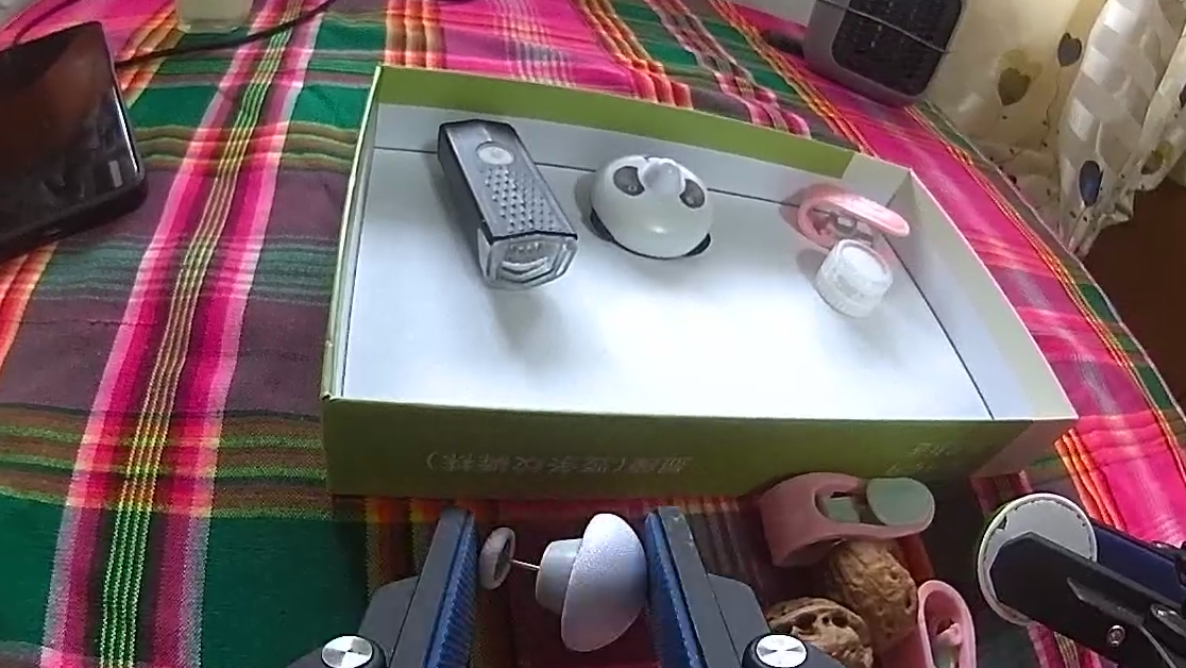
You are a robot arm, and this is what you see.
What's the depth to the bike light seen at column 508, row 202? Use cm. About 19 centimeters.
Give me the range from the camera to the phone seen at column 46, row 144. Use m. About 0.18 meters.
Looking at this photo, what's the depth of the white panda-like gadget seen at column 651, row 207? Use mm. About 219 millimeters.
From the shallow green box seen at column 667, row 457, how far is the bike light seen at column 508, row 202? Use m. About 0.09 meters.
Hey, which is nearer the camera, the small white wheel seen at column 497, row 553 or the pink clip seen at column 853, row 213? The small white wheel.
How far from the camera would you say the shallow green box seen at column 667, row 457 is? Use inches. About 6 inches.
